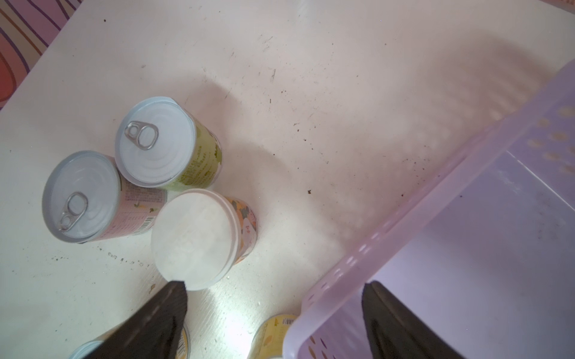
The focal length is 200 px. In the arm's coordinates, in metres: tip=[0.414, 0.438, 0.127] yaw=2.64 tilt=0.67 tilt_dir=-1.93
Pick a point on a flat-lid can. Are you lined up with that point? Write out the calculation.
Flat-lid can: pixel (195, 237)
Spot straight below the gripper: (291, 255)
Gap right in the image ~ -0.065 m
Gap up in the image ~ 0.020 m
Image right, in the arm's axes = (cos(yaw), sin(yaw)) = (cos(2.64), sin(2.64)) = (-0.877, 0.481)
Image up, in the arm's axes = (-sin(yaw), cos(yaw)) = (-0.481, -0.877)
Move = gap right * image right + gap up * image up = -0.065 * (-0.877, 0.481) + 0.020 * (-0.481, -0.877) = (0.047, -0.049) m
Target = tip + move = (0.414, 0.438) + (0.047, -0.049) = (0.461, 0.389) m
Length of the move = sqrt(0.047**2 + (-0.049)**2) = 0.068 m
Lined up (within 0.02 m)? 0.068 >= 0.02, so no
